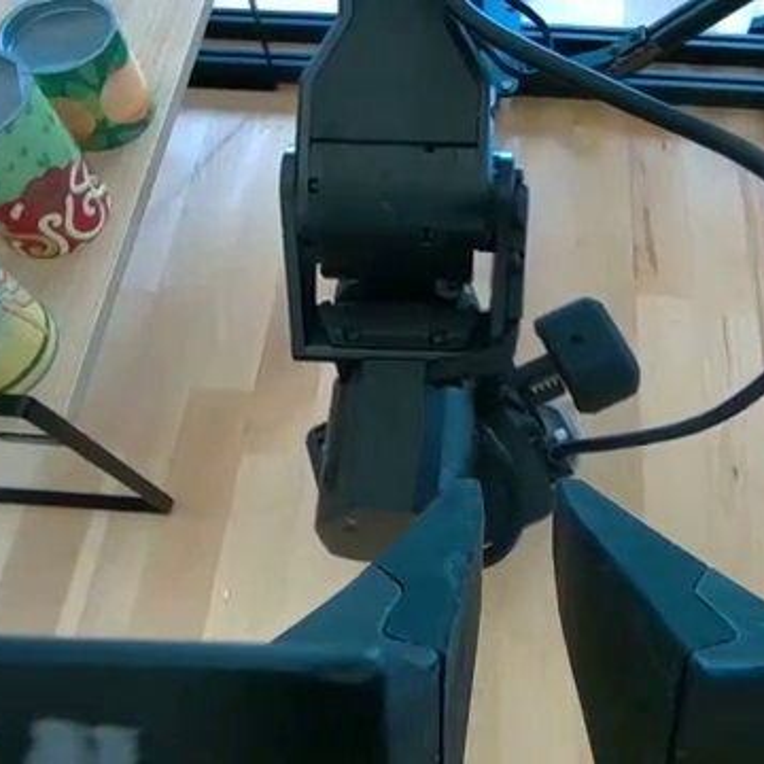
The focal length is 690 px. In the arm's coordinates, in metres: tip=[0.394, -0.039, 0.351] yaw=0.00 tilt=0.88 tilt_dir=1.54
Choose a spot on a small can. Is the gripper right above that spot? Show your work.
Small can: pixel (64, 35)
Spot straight below the gripper: (450, 716)
Error right in the image ≈ -0.220 m
Error up in the image ≈ 0.323 m
Image right, in the arm's axes = (cos(yaw), sin(yaw)) = (cos(0.00), sin(0.00)) = (1.000, 0.000)
Image up, in the arm's axes = (-sin(yaw), cos(yaw)) = (0.000, 1.000)
Move = error right * image right + error up * image up = -0.220 * (1.000, 0.000) + 0.323 * (0.000, 1.000) = (-0.220, 0.323) m
New position = tip + move = (0.394, -0.039) + (-0.220, 0.323) = (0.174, 0.284) m
Length of the move = sqrt((-0.220)^2 + 0.323^2) = 0.391 m
Lined up (within 0.02 m)? 0.391 >= 0.02, so no
